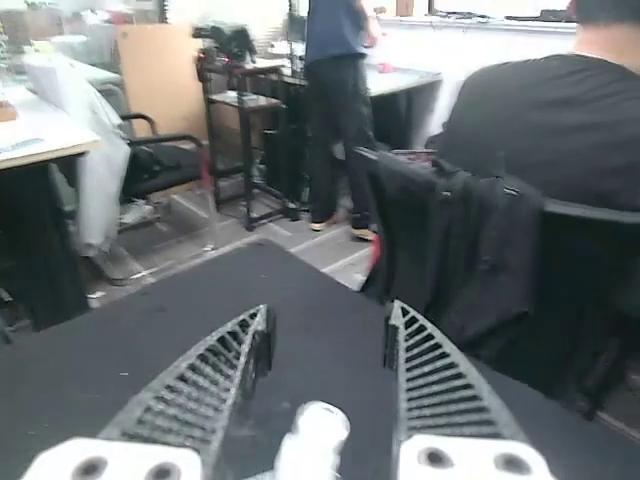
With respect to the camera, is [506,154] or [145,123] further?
[145,123]

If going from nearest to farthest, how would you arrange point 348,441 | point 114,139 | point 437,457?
point 437,457, point 348,441, point 114,139

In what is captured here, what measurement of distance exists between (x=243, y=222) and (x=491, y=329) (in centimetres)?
176.4

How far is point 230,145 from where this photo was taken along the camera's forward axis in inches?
95.56

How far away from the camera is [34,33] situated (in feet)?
7.308

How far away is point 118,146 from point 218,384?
162.7 centimetres

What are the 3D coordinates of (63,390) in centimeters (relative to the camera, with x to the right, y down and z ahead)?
(-28.1, 17.5, 51.1)

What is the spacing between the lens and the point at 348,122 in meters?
1.946

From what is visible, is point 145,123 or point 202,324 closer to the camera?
point 202,324

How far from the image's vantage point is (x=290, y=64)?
88.92 inches

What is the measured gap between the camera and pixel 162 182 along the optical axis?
1.756 metres

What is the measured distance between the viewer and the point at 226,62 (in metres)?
2.053

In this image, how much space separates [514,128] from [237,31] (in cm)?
172.8

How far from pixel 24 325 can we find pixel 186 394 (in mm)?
1758

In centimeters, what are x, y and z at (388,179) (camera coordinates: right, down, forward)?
(11.4, -8.4, 69.8)

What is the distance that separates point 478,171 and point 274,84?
169.9cm

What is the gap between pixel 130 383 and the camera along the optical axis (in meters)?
0.519

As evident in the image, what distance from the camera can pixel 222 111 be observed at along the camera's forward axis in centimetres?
231.9

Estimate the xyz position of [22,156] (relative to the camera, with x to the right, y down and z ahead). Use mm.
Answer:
(-746, -199, 1166)

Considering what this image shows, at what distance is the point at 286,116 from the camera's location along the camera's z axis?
2265 mm

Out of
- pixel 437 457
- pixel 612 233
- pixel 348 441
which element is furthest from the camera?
pixel 612 233

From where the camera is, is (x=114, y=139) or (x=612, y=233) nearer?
(x=612, y=233)

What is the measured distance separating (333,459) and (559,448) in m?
0.217
